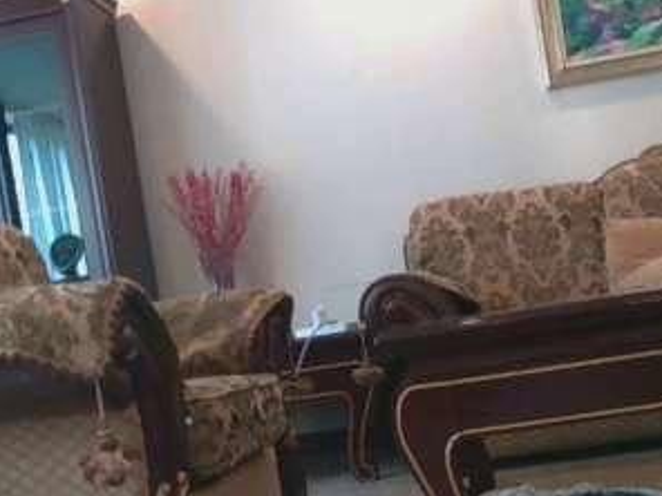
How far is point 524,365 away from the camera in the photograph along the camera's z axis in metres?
1.529

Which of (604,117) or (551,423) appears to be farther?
(604,117)

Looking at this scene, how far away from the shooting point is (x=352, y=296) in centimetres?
379.3

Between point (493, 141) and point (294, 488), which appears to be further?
point (493, 141)

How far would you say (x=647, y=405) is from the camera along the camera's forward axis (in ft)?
4.885

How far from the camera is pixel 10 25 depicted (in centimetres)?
372.7

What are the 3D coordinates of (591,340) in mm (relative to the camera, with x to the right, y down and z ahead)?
(455, 162, 1503)

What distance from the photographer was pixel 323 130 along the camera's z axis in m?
3.888

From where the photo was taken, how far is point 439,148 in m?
3.780

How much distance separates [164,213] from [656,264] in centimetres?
215.1

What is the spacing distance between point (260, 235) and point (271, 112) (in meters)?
0.534

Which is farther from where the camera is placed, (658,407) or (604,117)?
(604,117)

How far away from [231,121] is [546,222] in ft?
4.796

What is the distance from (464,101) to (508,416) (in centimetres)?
243.4

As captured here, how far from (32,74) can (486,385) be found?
2.805 meters

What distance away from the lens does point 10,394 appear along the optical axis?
1413 mm

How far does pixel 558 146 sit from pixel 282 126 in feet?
3.859

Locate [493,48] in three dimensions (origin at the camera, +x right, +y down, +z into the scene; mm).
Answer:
(690, -831, 3766)

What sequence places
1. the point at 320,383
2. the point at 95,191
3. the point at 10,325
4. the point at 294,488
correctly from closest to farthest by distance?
1. the point at 10,325
2. the point at 294,488
3. the point at 320,383
4. the point at 95,191

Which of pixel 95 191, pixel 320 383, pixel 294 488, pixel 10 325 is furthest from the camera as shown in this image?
pixel 95 191

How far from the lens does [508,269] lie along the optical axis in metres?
3.345

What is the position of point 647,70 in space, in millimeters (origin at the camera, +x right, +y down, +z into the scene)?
(1306, -725, 3626)

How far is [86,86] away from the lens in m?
3.694
